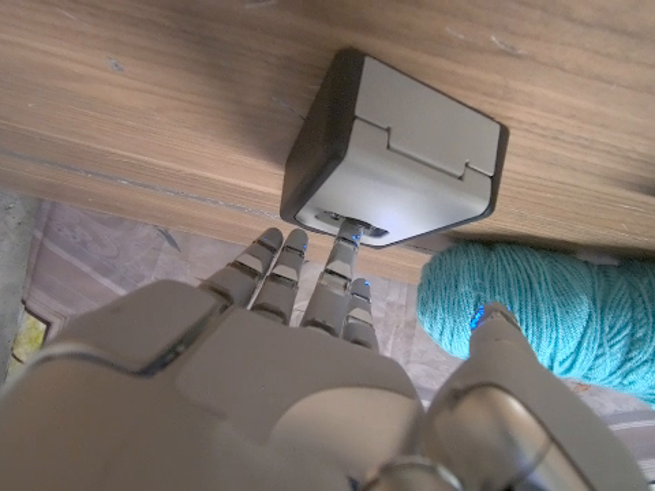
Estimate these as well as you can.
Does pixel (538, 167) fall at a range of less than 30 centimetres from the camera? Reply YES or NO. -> YES
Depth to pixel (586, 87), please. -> Around 11.4 centimetres
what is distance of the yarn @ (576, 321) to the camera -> Around 23.2 centimetres
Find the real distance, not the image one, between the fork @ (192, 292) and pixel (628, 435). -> I can't answer that: there isn't a fork in the photo.
